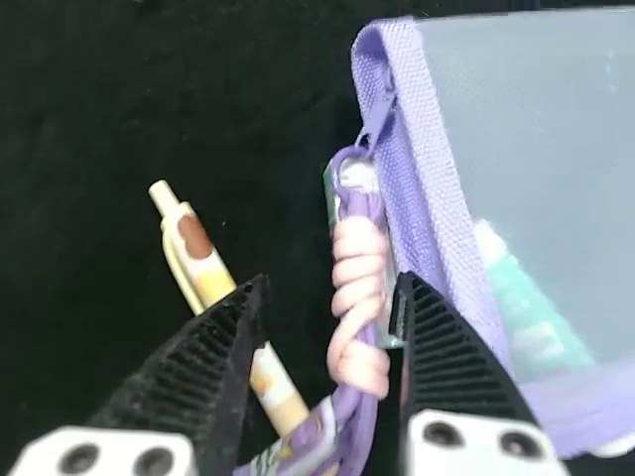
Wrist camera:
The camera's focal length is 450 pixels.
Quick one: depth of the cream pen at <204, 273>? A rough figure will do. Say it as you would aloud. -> Six inches
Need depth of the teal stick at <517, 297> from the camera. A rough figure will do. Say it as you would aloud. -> Six inches
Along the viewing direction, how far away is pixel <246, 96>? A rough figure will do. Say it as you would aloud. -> Seven inches
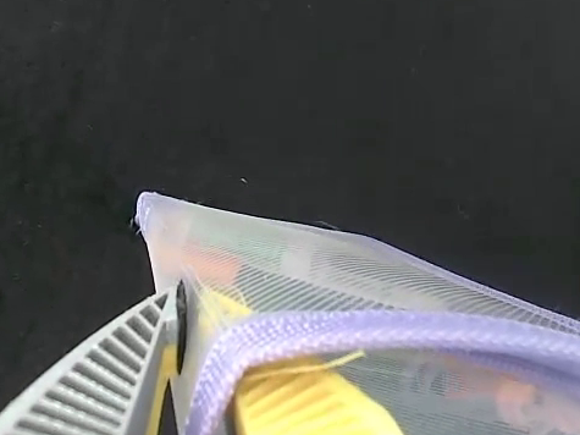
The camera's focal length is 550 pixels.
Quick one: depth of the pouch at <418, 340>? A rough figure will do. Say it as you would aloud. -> Five inches
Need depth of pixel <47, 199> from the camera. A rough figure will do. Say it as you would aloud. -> Eleven inches
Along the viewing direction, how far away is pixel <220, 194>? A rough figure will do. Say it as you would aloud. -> Eleven inches
